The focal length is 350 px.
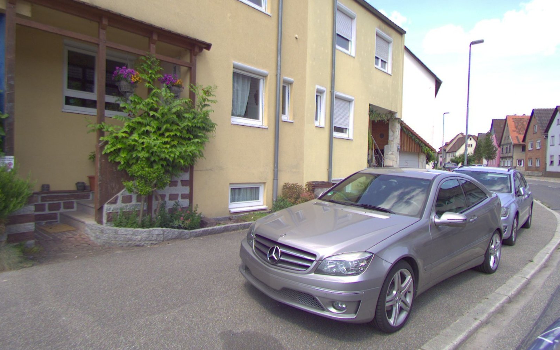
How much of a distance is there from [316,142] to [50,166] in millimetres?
6688

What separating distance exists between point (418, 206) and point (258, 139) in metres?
5.22

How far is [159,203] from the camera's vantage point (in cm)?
612

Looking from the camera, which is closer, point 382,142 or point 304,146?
point 304,146

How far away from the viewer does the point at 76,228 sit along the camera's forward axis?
5720 millimetres

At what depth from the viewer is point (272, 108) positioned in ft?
28.7

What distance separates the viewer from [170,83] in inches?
248

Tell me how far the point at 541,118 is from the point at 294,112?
201ft

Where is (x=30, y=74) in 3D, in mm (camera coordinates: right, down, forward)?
(-4452, -1719, 6010)

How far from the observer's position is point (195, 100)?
6.35 m

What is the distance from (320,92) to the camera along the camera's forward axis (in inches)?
412

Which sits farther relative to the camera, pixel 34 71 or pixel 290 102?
pixel 290 102

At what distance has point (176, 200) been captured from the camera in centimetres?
638

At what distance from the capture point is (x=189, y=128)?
6.31 metres

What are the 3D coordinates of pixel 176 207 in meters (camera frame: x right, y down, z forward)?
(-1.92, 0.57, 6.36)

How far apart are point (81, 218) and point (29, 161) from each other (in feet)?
4.99

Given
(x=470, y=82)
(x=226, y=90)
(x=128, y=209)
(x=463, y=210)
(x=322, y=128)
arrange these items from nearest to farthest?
1. (x=463, y=210)
2. (x=128, y=209)
3. (x=226, y=90)
4. (x=322, y=128)
5. (x=470, y=82)

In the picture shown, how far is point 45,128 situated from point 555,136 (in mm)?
62974

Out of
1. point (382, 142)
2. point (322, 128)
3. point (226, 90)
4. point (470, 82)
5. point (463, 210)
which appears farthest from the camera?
point (470, 82)

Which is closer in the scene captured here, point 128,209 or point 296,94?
point 128,209

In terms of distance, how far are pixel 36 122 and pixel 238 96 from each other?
4.16 meters

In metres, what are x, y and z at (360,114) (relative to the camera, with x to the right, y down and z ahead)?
(2.83, -2.04, 12.21)

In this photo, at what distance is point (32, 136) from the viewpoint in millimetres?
6095
